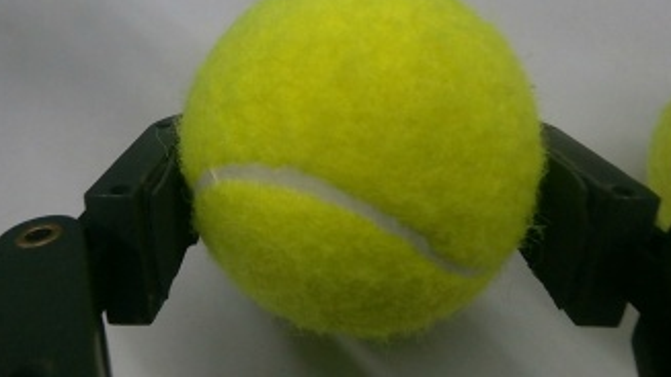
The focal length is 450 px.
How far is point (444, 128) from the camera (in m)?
0.050
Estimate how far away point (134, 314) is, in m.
0.067
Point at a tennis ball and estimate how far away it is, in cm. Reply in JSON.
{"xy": [362, 154], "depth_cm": 4.9}
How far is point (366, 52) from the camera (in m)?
0.052
